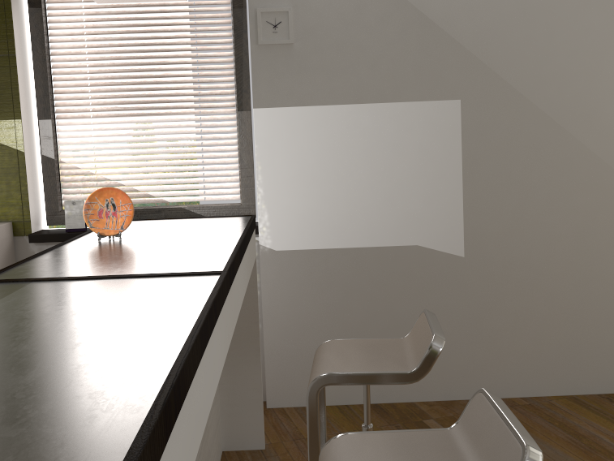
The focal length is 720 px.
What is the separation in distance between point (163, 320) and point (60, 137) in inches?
118

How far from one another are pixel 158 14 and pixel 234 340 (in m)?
12.9

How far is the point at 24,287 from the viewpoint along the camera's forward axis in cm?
178

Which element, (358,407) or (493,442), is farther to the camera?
(358,407)

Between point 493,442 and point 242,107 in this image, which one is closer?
point 493,442

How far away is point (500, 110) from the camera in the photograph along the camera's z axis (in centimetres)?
382

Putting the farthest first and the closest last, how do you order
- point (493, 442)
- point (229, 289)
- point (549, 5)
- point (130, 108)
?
point (130, 108) > point (549, 5) > point (229, 289) > point (493, 442)

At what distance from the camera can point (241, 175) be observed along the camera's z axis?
13.4 ft

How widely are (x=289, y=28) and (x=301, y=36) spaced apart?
2.9 inches

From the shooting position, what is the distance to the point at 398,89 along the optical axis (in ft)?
12.4

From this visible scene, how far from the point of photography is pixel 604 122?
3837mm

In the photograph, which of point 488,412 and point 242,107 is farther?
point 242,107

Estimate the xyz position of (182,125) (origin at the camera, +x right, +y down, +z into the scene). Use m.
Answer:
(-0.71, -0.60, 4.09)

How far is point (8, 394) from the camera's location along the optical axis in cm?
100

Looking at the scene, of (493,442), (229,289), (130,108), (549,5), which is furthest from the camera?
(130,108)

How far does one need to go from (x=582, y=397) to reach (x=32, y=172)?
330cm

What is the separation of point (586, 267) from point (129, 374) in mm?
3377

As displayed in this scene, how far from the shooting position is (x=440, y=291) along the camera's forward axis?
155 inches

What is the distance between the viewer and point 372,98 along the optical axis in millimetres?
3793

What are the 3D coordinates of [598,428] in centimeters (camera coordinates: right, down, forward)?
(145, 98, 356)

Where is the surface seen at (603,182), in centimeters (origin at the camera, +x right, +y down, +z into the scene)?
(160, -26, 387)

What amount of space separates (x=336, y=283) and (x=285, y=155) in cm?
74

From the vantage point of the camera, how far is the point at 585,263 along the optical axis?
12.9ft
